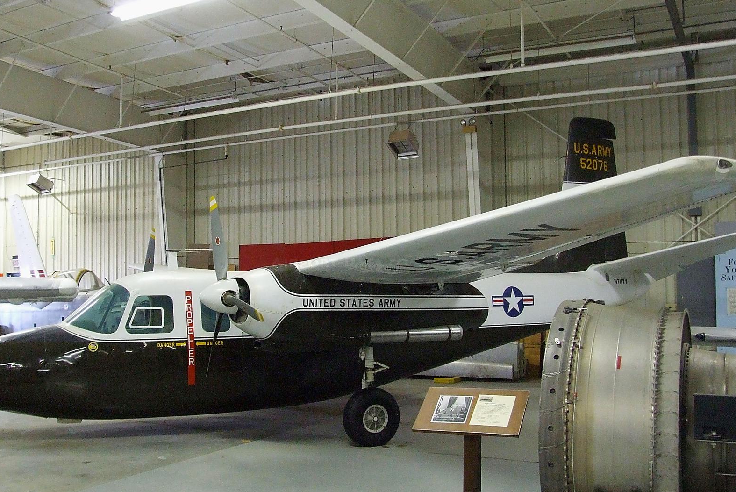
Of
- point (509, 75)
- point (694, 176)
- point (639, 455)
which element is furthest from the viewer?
point (509, 75)

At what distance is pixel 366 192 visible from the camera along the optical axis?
1629 centimetres

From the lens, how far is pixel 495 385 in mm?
12791

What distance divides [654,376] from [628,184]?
1.53 metres

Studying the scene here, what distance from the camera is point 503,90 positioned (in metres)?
15.4

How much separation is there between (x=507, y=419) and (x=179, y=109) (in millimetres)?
15810

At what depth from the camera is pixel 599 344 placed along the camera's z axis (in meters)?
3.51

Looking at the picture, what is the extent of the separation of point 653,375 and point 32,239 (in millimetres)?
15864

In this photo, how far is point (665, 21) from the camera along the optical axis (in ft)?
44.4

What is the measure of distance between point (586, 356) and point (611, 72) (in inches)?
495

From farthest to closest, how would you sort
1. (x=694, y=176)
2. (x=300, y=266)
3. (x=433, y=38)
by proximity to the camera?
(x=433, y=38)
(x=300, y=266)
(x=694, y=176)

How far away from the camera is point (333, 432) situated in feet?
26.7

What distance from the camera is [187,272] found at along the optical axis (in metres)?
8.03

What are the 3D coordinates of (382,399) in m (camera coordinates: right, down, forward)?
(0.17, 1.85, 7.46)

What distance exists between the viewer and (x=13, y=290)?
25.0ft

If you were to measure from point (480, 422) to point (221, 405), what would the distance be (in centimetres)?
453

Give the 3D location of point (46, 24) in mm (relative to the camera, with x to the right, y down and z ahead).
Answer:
(-6649, -4570, 12811)

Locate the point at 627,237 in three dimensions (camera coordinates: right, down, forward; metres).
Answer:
(5.82, -0.18, 14.24)

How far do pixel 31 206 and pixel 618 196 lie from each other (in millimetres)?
22888

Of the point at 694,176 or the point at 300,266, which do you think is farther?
the point at 300,266

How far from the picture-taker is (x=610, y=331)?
357 cm

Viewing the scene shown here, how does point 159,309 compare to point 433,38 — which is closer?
point 159,309

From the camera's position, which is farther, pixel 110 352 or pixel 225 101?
pixel 225 101
